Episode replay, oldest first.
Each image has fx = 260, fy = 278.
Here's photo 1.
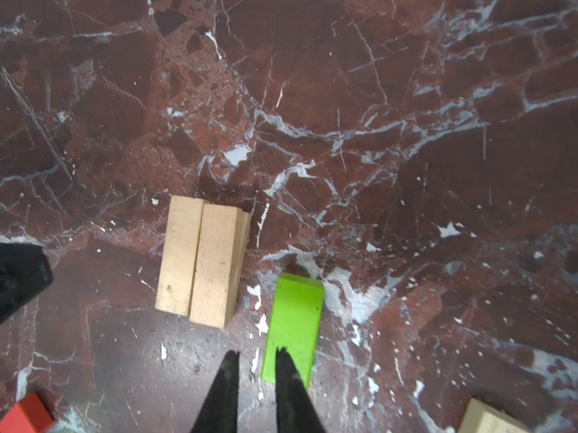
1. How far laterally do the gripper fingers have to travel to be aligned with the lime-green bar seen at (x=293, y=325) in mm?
Right by 26 mm.
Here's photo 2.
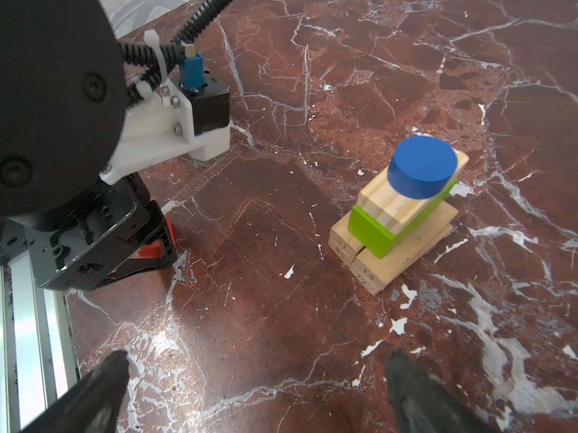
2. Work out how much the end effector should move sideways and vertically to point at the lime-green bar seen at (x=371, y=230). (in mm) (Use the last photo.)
Right by 76 mm / up by 7 mm.
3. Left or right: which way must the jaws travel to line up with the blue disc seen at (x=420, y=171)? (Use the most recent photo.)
Right.
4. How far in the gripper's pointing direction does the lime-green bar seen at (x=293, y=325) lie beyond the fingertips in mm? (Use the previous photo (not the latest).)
About 53 mm.
